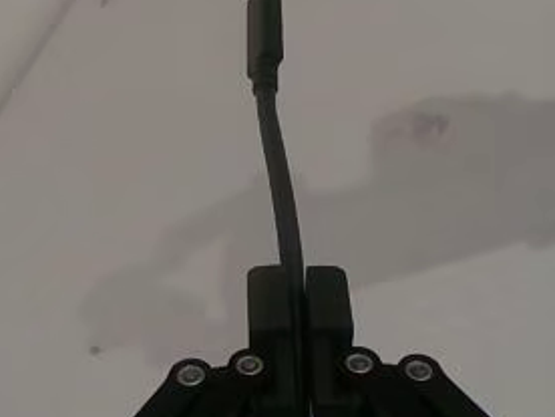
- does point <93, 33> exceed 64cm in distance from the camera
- nope
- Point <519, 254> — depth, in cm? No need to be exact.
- around 31cm
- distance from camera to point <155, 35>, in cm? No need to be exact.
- around 49cm
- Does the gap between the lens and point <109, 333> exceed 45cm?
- nope
